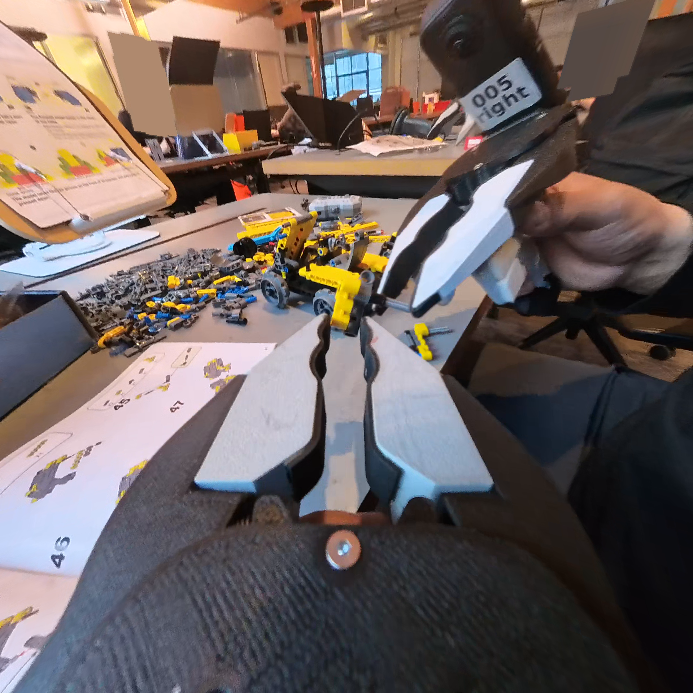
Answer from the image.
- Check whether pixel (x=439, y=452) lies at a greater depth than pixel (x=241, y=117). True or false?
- false
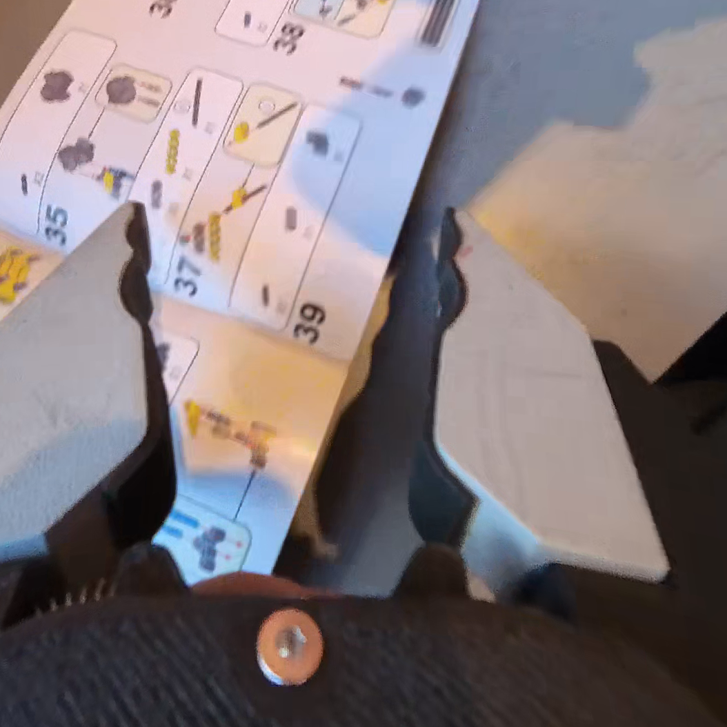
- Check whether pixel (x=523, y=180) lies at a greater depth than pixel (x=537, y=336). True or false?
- true
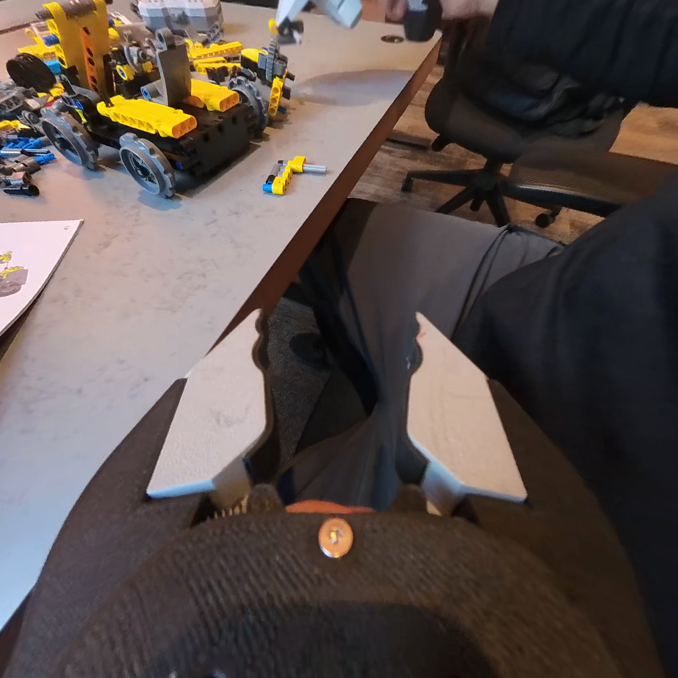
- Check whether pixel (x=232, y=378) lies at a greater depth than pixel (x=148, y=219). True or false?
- false
